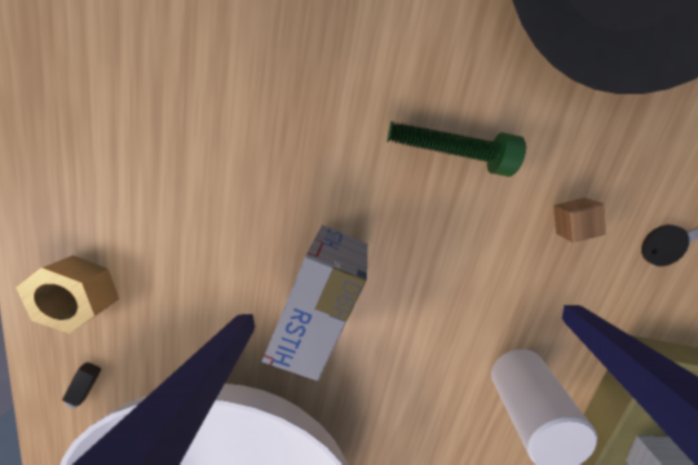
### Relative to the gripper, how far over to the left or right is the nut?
0.212 meters to the left

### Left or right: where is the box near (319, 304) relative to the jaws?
left

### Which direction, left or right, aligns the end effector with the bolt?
right

